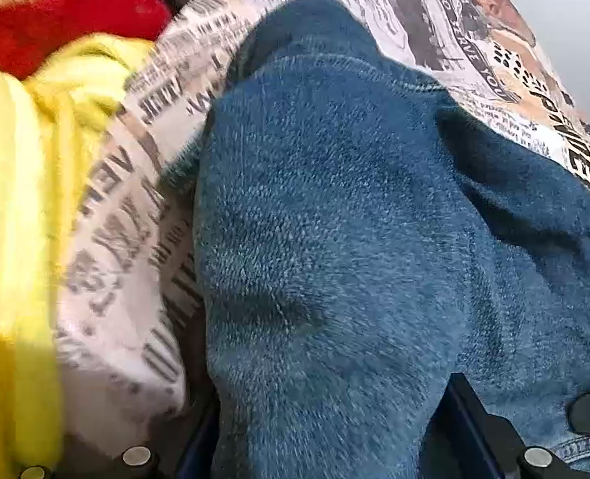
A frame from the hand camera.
How far off is the newsprint-patterned bedspread located at 461,7 from whoever took this picture (metres)? Digits only. Answer: 0.409
Determine the distance from the spot at 577,209 to the spot at 431,410. Give it in metres. Digits only. Answer: 0.108
As seen in the photo, which lies farther from the camera: the spot at 382,118 or the spot at 431,410? Answer: spot at 382,118
Let me know the depth of the spot at 586,407. Give it in metres. Digits only. Answer: 0.118
Could you estimate how far the spot at 275,220 is from the camera (metres)? Digits only. Answer: 0.089
which is nearer, the spot at 536,383 or the spot at 382,233 Answer: spot at 382,233
